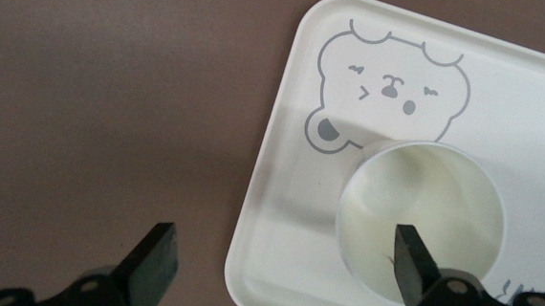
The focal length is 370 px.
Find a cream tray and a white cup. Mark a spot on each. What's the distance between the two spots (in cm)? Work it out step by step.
Cream tray: at (277, 147), depth ≈ 24.7 cm
White cup: at (422, 207), depth ≈ 24.3 cm
Offset in the image plane ≈ 10.3 cm
Depth offset = 24.7 − 24.3 = 0.4 cm
Straight-line distance = √(offset in the image plane² + depth offset²) = √(10.3² + 0.4²) = 10.3 cm
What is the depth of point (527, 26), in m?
0.245
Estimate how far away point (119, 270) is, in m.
0.117
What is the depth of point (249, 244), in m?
0.248
